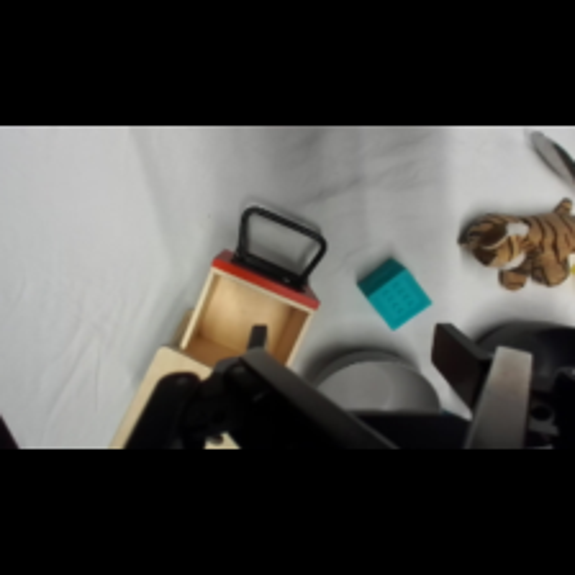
point (65, 304) distance from viewpoint - 406 mm
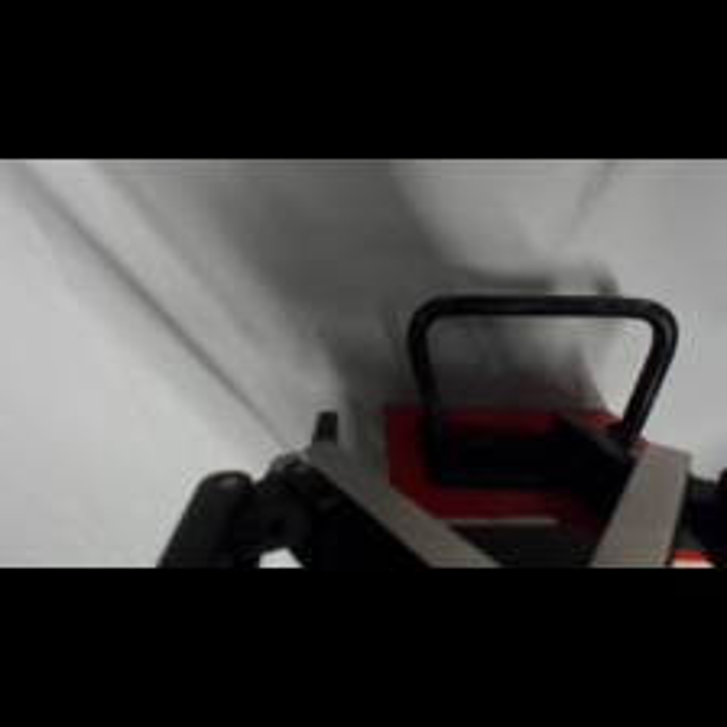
the dark loop handle at (540, 365) distance from viewpoint - 187 mm
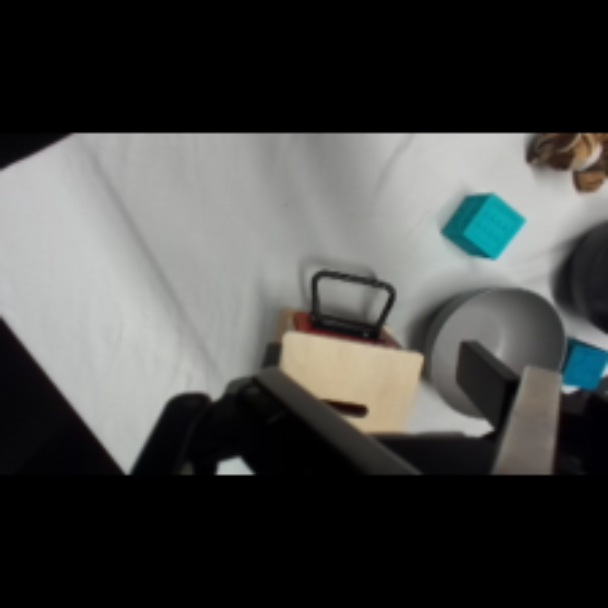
the box at (356, 384) distance from viewpoint - 366 mm
